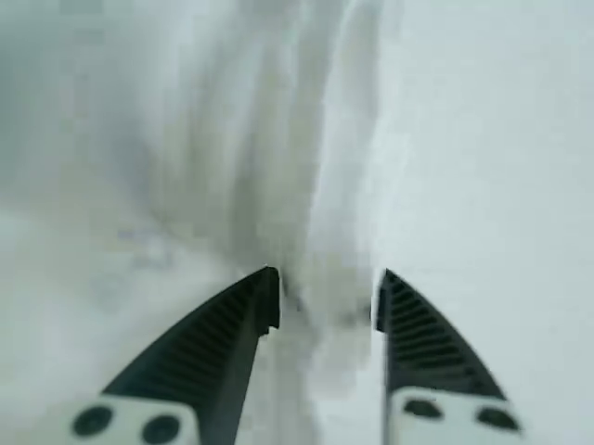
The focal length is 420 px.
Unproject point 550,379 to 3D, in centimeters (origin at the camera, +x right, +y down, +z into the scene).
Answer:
(10.8, 6.9, 18.4)

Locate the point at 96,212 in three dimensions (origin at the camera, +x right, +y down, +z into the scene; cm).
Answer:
(-6.1, -0.3, 12.3)

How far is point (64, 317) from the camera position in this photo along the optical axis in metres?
0.123

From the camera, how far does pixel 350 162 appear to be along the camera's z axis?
0.471ft

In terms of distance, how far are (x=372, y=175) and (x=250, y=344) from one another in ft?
0.239

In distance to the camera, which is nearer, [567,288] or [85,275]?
[85,275]

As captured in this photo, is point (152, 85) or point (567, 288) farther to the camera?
point (567, 288)

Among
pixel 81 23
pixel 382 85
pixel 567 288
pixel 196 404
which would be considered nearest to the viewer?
pixel 196 404

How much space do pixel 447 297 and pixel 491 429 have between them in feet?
0.323

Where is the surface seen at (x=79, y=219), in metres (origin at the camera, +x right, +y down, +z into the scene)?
(-0.066, -0.001, 0.122)

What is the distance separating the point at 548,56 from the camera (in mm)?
154

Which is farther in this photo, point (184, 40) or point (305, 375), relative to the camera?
point (305, 375)

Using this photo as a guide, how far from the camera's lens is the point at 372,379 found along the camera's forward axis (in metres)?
0.160

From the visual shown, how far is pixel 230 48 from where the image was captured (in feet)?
0.392

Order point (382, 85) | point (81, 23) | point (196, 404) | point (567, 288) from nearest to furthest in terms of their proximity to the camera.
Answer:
point (196, 404) → point (81, 23) → point (382, 85) → point (567, 288)

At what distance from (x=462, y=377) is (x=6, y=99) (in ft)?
0.436

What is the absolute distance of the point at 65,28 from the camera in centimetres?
11.1

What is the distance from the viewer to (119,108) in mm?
117

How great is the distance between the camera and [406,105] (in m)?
0.148

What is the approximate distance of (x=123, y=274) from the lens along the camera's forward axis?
12.8 centimetres

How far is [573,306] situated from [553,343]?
0.018 metres

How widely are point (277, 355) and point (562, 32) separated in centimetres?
15.5

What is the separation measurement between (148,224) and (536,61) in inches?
5.81
